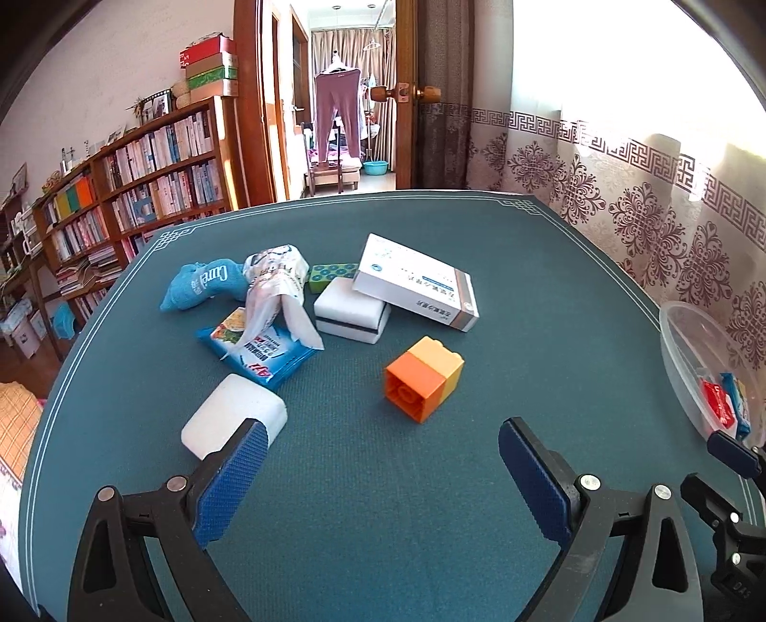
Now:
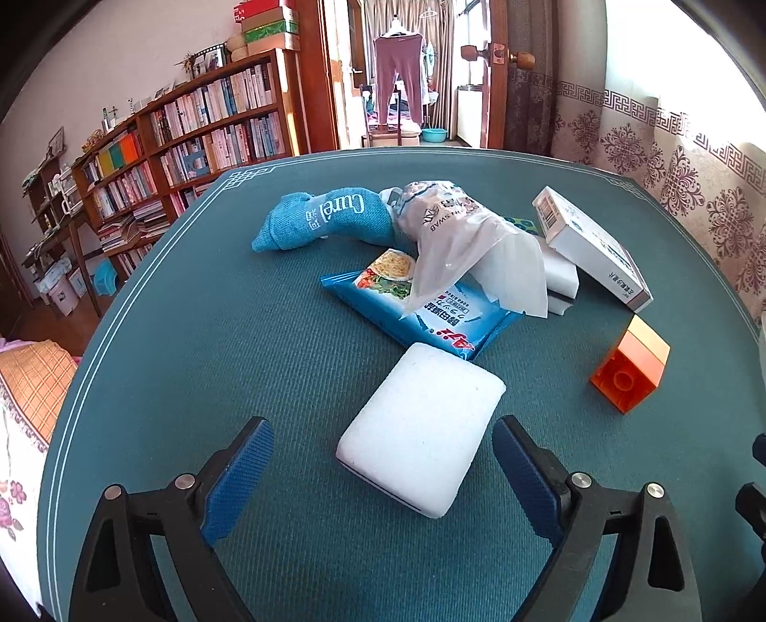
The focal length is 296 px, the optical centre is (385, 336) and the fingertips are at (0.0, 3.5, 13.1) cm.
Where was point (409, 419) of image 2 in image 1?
[214, 420]
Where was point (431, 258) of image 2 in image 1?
[248, 314]
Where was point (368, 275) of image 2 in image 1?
[220, 328]
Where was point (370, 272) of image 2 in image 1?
[222, 327]
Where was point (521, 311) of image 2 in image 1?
[310, 346]
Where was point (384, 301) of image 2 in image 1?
[224, 347]
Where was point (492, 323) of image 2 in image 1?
[291, 356]
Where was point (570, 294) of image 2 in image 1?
[373, 326]
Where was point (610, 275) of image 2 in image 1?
[418, 303]
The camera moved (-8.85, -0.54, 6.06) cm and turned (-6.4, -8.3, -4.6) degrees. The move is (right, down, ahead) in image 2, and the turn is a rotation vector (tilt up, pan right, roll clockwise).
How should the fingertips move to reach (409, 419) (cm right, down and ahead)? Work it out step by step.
Match in image 1: (214, 420)
Lens distortion: too large to triangulate
Estimated depth ≈ 10.3 cm
Right of the camera = (x - centre x) * depth / focal length = (409 - 385) * 10.3 / 296 = 0.8 cm
Down from the camera = (y - centre y) * depth / focal length = (419 - 336) * 10.3 / 296 = 2.9 cm
Offset = (right, down, depth) - fingertips = (0.8, 2.9, 10.3) - (0.0, 3.5, 13.1) = (0.8, -0.6, -2.8) cm
If I closed now, would that point be between the fingertips? maybe
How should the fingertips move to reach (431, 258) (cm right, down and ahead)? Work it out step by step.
Match in image 1: (248, 314)
Lens distortion: too large to triangulate
Estimated depth ≈ 14.0 cm
Right of the camera ≈ 2.2 cm
Down from the camera ≈ -3.9 cm
Offset = (right, down, depth) - fingertips = (2.2, -3.9, 14.0) - (0.0, 3.5, 13.1) = (2.2, -7.4, 0.9) cm
If I closed now, would that point be between the fingertips? no
